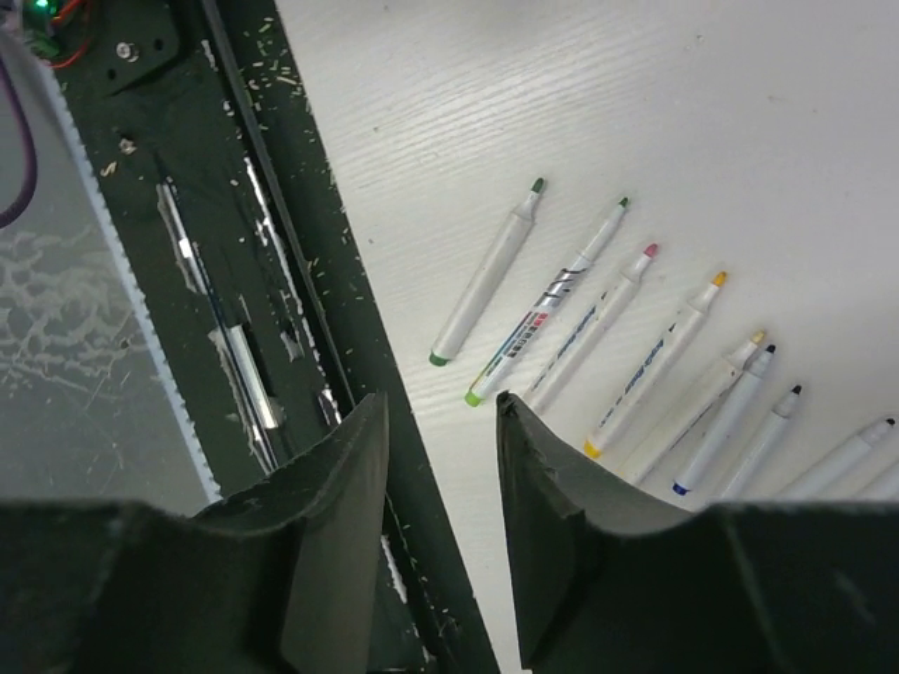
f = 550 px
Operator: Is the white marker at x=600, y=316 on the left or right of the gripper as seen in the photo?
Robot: right
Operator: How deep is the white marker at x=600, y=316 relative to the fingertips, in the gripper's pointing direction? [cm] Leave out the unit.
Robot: 9.4
